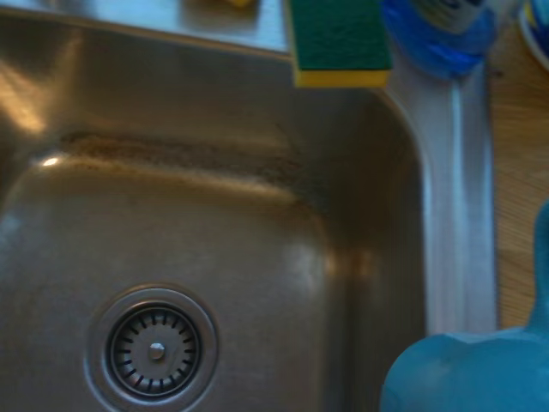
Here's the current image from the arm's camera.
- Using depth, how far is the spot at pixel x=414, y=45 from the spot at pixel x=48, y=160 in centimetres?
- 31.9 centimetres
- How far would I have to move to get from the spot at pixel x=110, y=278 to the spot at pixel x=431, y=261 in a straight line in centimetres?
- 26.1 centimetres
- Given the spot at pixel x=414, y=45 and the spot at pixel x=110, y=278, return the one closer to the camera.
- the spot at pixel x=414, y=45
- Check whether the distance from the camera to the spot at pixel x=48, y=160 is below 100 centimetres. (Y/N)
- Y
